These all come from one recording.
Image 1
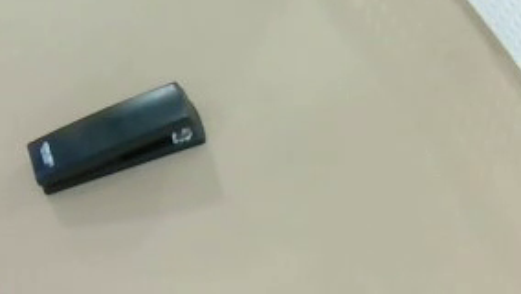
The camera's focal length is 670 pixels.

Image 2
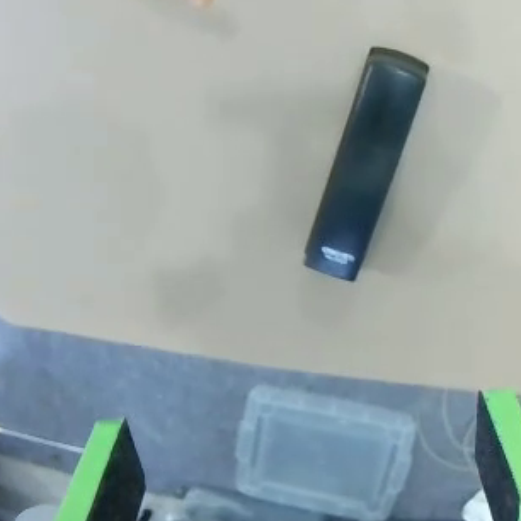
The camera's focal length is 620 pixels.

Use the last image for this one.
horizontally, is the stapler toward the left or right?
right
